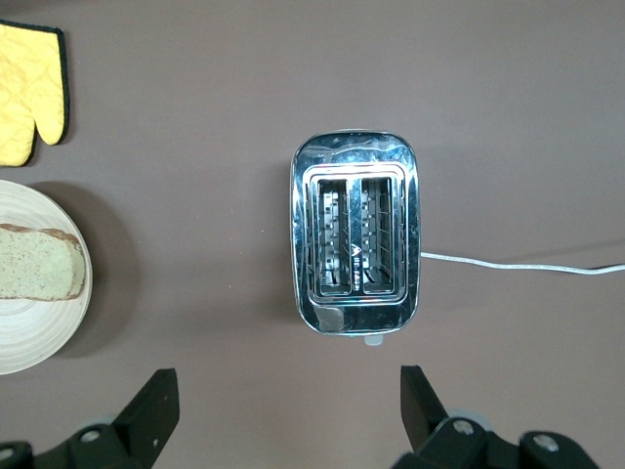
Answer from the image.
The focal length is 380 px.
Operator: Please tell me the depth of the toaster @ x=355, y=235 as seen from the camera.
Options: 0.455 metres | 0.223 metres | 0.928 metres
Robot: 0.455 metres
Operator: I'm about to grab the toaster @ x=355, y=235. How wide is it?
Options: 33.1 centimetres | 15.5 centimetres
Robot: 15.5 centimetres
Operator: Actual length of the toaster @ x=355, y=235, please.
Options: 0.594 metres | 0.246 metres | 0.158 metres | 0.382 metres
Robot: 0.246 metres
